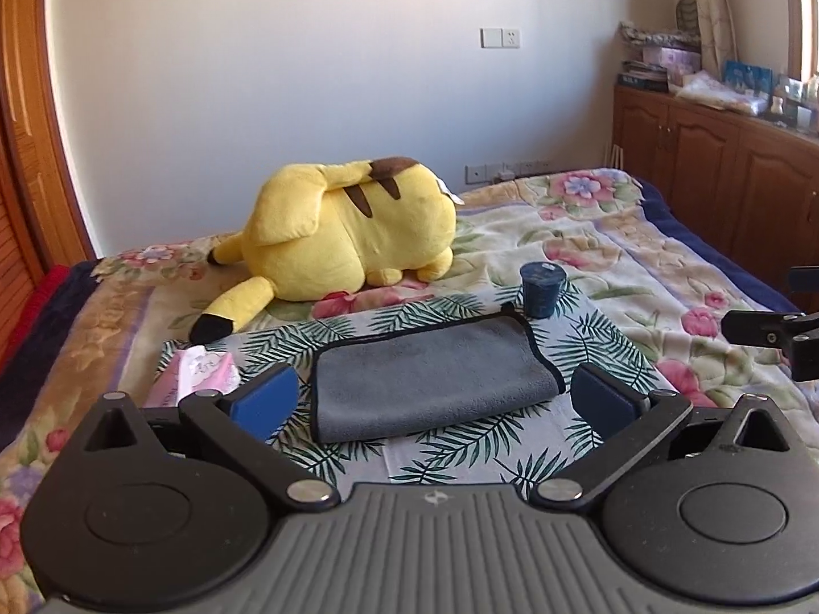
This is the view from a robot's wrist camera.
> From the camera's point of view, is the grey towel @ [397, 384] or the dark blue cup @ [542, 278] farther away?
The more distant is the dark blue cup.
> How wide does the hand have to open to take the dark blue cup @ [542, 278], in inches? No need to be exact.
I'd put it at 2 inches.
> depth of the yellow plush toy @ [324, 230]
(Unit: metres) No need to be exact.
Roughly 0.68 metres.
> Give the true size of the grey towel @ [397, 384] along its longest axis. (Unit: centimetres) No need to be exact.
It comes to about 29 centimetres.
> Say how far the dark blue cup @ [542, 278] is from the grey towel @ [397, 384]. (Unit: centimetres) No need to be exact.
roughly 25 centimetres
